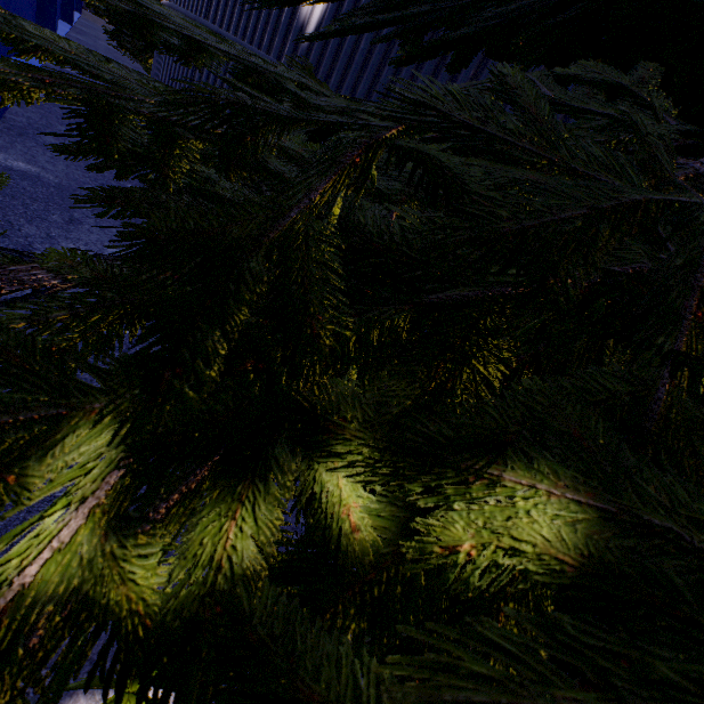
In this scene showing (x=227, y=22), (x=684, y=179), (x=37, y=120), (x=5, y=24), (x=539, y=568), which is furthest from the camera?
(x=37, y=120)

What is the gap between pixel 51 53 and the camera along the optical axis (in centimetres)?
122

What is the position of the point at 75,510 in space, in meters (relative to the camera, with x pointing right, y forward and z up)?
(-0.55, 0.73, -0.32)

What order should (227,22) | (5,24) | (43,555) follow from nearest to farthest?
(43,555) → (5,24) → (227,22)

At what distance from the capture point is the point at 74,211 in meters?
5.13

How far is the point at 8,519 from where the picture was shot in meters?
2.14

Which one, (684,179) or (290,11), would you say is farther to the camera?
(290,11)

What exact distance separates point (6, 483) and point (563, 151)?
181cm

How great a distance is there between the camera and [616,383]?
2.84 ft

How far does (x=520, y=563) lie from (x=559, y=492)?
0.51ft

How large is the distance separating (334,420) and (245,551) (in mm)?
310

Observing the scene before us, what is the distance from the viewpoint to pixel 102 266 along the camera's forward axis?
1.03 meters

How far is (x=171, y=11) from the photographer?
62.4 inches

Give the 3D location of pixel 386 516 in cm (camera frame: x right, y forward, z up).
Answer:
(7, 78, -35)

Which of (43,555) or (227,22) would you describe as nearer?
(43,555)

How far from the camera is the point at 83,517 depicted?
73cm

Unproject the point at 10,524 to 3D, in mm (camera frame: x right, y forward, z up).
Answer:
(-1978, 2128, -999)

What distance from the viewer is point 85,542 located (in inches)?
28.3

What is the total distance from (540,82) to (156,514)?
2936 mm

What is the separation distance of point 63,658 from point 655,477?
1.11 metres

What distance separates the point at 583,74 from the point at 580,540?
2.86 m

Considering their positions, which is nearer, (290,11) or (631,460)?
(631,460)

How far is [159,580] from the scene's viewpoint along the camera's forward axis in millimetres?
747
